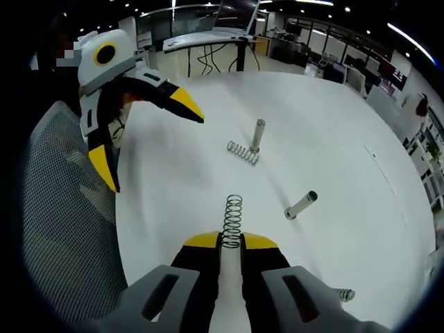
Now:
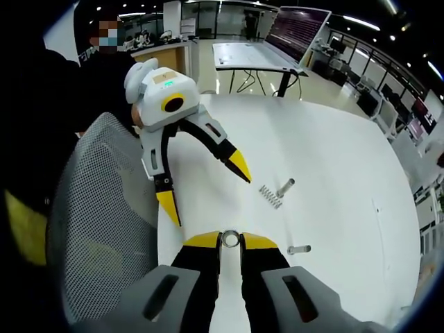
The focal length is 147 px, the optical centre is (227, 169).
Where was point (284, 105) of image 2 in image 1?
[242, 76]
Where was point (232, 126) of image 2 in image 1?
hidden
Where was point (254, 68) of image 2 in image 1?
[202, 43]
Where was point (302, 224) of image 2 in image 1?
[292, 176]
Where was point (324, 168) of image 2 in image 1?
[299, 119]
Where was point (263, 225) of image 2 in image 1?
[243, 185]
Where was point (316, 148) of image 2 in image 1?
[285, 103]
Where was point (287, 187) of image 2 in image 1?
[258, 132]
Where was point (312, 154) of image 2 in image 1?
[281, 109]
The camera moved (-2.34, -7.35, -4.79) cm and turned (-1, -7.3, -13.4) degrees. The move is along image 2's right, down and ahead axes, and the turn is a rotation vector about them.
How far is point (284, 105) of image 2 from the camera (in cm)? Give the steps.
In image 1: (242, 76)
Lens distortion: too large to triangulate
Estimated depth ≈ 45.9 cm
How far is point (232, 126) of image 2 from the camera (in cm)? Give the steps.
In image 1: hidden, so can't triangulate
Estimated depth ≈ 37.5 cm
